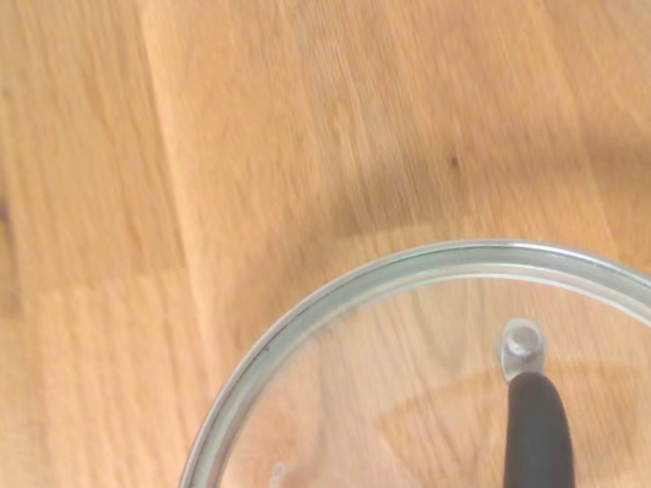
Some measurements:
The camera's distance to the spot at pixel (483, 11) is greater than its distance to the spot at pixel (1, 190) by 4.8 centimetres.
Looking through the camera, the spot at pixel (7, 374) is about 24.7 centimetres away.
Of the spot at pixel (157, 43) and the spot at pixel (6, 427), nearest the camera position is the spot at pixel (6, 427).
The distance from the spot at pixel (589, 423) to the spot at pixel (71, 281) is 19.2 centimetres.
